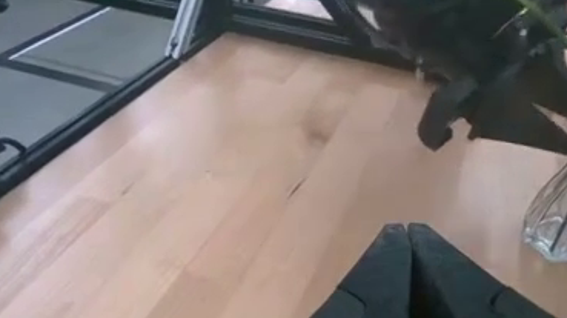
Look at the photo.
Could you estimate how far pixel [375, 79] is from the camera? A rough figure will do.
roughly 64 centimeters
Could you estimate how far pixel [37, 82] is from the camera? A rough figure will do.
roughly 223 centimeters
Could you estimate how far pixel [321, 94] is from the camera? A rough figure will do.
roughly 61 centimeters
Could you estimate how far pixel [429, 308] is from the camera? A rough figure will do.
roughly 8 centimeters
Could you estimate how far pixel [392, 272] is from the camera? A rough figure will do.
roughly 8 centimeters
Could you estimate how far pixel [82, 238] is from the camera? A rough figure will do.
roughly 42 centimeters
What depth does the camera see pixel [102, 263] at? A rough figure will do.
roughly 40 centimeters
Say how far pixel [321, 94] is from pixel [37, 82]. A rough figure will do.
roughly 195 centimeters
